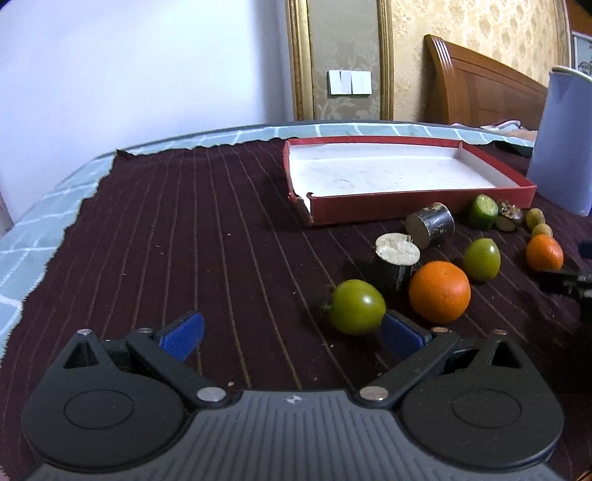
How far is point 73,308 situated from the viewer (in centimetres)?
18.4

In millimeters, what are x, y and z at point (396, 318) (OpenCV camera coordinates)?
(47, 33, 117)

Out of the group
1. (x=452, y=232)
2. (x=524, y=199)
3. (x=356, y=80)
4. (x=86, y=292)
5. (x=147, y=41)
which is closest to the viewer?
(x=86, y=292)

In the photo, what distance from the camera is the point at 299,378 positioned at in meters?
0.14

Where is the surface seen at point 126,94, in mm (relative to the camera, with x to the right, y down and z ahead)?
(-572, -517, 714)

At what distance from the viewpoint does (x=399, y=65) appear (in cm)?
90.6

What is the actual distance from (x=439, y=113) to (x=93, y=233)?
1.26m

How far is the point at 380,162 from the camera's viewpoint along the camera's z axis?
1.273 ft

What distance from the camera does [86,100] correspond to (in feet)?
2.17

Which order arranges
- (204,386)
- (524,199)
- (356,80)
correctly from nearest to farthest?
(204,386)
(524,199)
(356,80)

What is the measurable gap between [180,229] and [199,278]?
0.284 feet

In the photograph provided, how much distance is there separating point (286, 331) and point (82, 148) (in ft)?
3.40

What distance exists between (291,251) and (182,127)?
84.0 centimetres

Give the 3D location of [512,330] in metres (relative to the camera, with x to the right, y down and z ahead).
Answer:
(0.153, 0.059, 0.142)

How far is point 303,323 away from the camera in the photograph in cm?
17.3

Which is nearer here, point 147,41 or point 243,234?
point 243,234

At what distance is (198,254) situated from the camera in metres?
0.24

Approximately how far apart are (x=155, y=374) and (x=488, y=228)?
307mm

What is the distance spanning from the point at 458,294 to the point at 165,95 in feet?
3.24

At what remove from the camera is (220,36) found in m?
0.71

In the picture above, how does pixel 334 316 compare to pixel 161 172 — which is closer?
pixel 334 316

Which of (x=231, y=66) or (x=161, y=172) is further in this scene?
(x=231, y=66)

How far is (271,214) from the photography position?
0.941 feet
